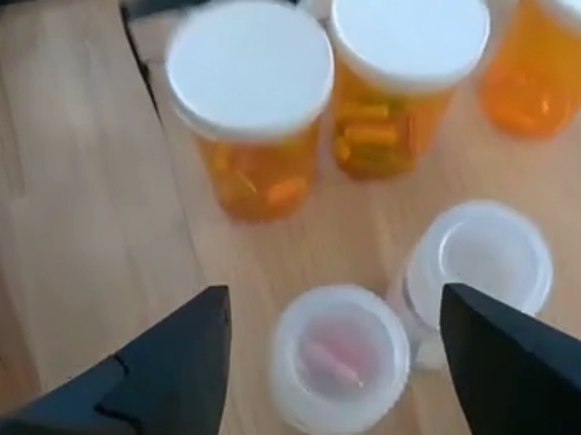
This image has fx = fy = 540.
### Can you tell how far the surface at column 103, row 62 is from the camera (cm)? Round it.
40 centimeters

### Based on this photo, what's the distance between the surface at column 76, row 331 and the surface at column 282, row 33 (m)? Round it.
0.25 meters

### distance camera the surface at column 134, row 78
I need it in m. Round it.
0.40 meters

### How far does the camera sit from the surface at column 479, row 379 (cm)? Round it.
9 centimeters

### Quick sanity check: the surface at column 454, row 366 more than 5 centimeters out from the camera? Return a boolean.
true

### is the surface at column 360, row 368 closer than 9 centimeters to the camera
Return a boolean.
false

